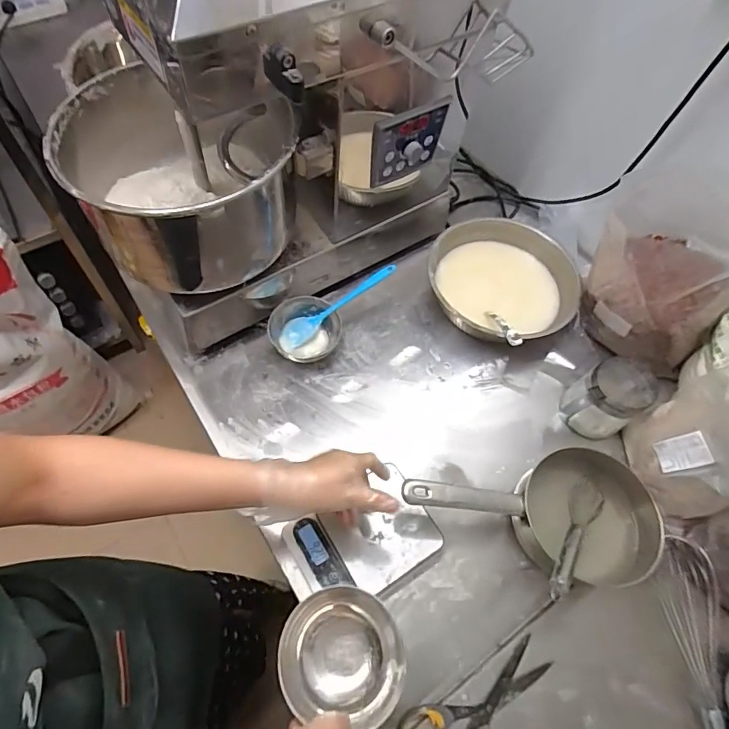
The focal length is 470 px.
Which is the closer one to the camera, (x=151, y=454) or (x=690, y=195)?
(x=151, y=454)

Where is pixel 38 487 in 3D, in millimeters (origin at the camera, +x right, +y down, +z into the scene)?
(-268, 98, 378)

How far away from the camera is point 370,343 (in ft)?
2.563

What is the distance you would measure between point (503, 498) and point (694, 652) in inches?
11.03

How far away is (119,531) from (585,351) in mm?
1013

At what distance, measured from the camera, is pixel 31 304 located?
106.1 cm

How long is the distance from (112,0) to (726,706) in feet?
3.340

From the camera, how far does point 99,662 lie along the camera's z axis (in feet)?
1.440

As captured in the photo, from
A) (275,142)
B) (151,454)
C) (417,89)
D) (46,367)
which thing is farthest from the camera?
(46,367)

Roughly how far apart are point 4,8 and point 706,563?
1849 mm

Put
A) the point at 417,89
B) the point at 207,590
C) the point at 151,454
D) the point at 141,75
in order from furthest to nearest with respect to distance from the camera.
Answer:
the point at 417,89 → the point at 207,590 → the point at 141,75 → the point at 151,454

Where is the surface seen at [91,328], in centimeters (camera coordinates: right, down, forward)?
(-90.1, -12.6, 150.1)

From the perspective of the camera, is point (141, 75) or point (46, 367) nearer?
point (141, 75)

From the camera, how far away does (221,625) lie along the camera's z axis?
29.65 inches

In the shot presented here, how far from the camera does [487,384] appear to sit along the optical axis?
0.765m

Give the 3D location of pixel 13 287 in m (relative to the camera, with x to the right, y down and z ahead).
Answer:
(-0.759, -0.170, 0.970)

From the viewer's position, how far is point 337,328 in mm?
762

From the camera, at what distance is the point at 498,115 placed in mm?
885

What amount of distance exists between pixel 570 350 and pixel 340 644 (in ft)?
1.787

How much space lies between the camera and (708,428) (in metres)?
0.617

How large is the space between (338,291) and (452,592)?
478 mm

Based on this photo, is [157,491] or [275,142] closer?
[157,491]

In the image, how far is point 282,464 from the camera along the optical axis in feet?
1.544
